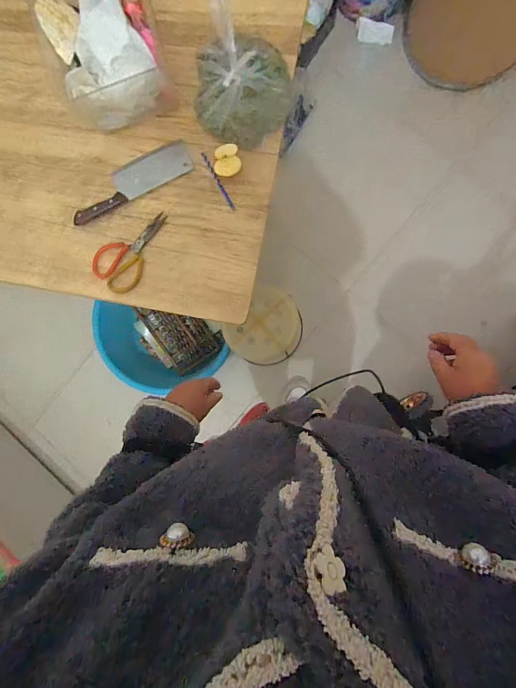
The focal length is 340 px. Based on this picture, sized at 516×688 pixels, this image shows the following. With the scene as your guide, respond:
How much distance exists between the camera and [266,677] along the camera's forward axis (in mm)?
127

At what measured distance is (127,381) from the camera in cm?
123.1

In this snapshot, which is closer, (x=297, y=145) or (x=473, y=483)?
(x=473, y=483)

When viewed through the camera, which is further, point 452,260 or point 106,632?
point 452,260

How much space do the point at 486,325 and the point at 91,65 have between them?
132.1 cm

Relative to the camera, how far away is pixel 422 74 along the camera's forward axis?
4.040 ft

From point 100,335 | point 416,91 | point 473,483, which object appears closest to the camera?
point 473,483

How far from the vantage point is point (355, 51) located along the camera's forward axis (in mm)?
1281

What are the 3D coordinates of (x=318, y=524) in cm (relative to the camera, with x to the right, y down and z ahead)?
(2.9, 8.5, 16.2)

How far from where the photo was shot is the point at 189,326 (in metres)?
1.21

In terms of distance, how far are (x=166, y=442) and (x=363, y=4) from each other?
151.7 cm

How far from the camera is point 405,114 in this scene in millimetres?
1327

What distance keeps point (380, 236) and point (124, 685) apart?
1.25 meters

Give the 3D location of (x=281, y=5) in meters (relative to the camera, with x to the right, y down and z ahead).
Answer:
(0.052, -0.747, 0.756)

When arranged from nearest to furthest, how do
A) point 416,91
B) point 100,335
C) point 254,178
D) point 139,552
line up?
point 139,552
point 254,178
point 100,335
point 416,91

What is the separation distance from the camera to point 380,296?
120.7cm

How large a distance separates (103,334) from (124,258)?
0.48 meters

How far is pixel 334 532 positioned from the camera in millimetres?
165

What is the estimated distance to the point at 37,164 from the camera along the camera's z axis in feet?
2.60

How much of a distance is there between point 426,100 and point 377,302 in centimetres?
77.7

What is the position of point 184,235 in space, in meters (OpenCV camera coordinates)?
(-0.162, -0.239, 0.756)

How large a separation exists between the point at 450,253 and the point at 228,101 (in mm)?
885

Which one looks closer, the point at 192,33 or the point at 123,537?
the point at 123,537
